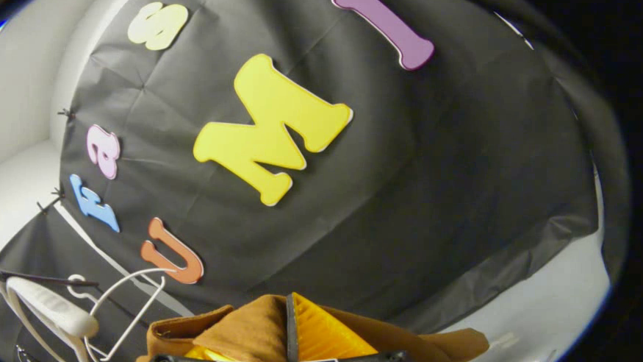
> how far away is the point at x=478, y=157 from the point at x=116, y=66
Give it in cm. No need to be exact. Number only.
117
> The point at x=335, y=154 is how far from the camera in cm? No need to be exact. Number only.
56
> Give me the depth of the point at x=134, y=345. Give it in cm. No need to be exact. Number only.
58
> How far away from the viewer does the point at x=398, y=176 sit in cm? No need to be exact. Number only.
58
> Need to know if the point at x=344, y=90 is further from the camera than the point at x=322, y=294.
no
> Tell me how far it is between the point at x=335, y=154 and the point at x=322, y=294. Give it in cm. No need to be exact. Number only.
53
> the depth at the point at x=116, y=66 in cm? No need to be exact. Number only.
48
